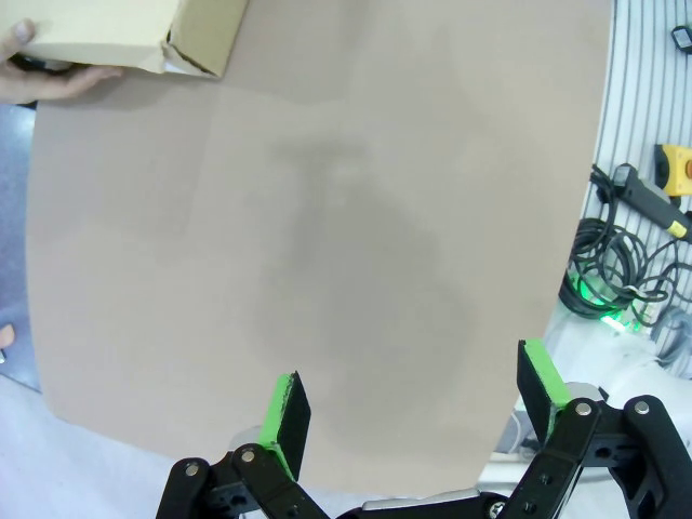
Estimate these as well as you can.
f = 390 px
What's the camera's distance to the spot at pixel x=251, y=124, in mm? Approx. 328 mm.
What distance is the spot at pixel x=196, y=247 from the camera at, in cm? Approx. 35.6 cm.
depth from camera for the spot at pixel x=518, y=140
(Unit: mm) Approx. 342 mm.
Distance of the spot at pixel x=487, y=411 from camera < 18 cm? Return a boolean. False
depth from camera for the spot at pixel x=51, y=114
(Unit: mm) Approx. 310 mm.
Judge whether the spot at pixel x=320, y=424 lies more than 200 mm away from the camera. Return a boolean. True
